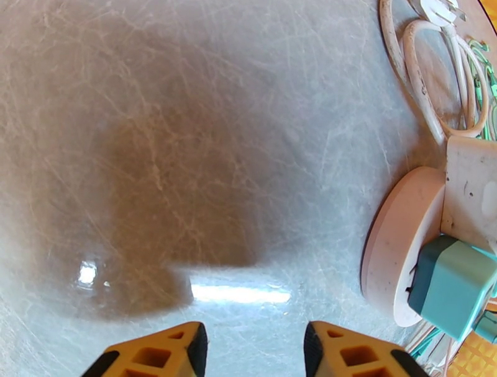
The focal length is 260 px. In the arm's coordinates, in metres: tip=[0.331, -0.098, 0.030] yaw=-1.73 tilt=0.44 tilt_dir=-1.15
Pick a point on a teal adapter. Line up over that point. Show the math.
Teal adapter: pixel (451, 291)
Where the gripper would land: (238, 298)
Gap right in the picture ~ 0.083 m
Gap up in the picture ~ 0.007 m
Picture right, in the arm's axes = (cos(yaw), sin(yaw)) = (cos(-1.73), sin(-1.73)) = (-0.159, -0.987)
Picture up, in the arm's axes = (-sin(yaw), cos(yaw)) = (0.987, -0.159)
Move = gap right * picture right + gap up * picture up = 0.083 * (-0.159, -0.987) + 0.007 * (0.987, -0.159) = (-0.006, -0.083) m
New position = tip + move = (0.331, -0.098) + (-0.006, -0.083) = (0.325, -0.181) m
Distance to move = sqrt((-0.006)**2 + (-0.083)**2) = 0.083 m
Lined up already (within 0.02 m)? 0.083 >= 0.02, so no
